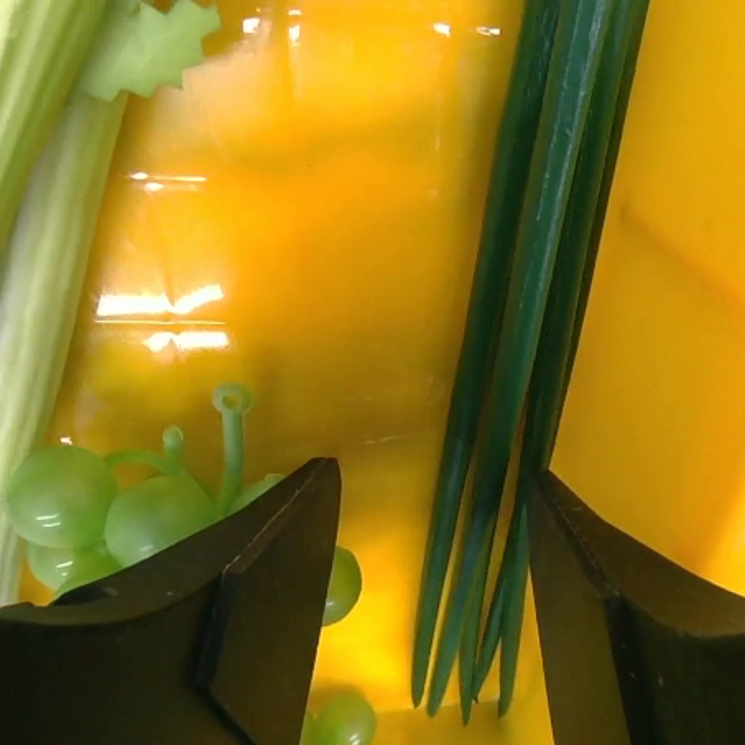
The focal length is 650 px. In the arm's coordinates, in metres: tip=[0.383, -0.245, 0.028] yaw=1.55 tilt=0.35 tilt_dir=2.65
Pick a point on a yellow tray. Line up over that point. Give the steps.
Yellow tray: at (288, 239)
Where the gripper would land: (426, 477)
Error right in the picture ≈ -0.024 m
Error up in the picture ≈ 0.058 m
Picture right, in the arm's axes = (cos(yaw), sin(yaw)) = (cos(1.55), sin(1.55)) = (0.021, 1.000)
Picture up, in the arm's axes = (-sin(yaw), cos(yaw)) = (-1.000, 0.021)
Move = error right × picture right + error up × picture up = -0.024 × (0.021, 1.000) + 0.058 × (-1.000, 0.021) = (-0.059, -0.023) m
Target = tip + move = (0.383, -0.245) + (-0.059, -0.023) = (0.324, -0.268) m
Length of the move = √((-0.059)² + (-0.023)²) = 0.063 m
Lined up already (within 0.02 m)? 0.063 ≥ 0.02, so no
